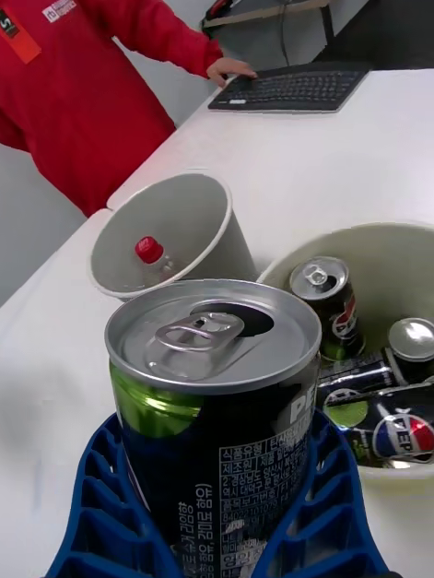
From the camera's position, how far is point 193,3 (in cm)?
147.6

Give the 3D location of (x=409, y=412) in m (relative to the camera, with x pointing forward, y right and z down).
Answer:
(0.288, 0.154, 0.099)

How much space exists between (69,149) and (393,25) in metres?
1.651

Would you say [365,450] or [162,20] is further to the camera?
[162,20]

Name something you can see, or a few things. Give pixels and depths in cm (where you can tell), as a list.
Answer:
- can [219,407]
- green bin [385,255]: 33.8 cm
- plastic bottle [152,253]: 47.3 cm
- gray bin [195,218]: 55.3 cm

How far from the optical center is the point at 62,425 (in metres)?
0.626

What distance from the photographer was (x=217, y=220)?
0.528 meters

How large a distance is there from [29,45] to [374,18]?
5.709ft

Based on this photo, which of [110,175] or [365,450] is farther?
[110,175]

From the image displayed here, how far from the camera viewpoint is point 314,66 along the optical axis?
3.123ft

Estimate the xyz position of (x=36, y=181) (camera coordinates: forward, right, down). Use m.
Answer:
(1.551, -0.781, -0.467)

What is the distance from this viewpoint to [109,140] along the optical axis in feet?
3.385

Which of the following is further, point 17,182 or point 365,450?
point 17,182

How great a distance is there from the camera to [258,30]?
1552 millimetres

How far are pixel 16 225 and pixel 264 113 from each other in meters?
1.178

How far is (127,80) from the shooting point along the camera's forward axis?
1036 mm

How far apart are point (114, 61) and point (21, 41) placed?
0.775ft

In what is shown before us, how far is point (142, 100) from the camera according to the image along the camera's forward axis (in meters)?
1.070
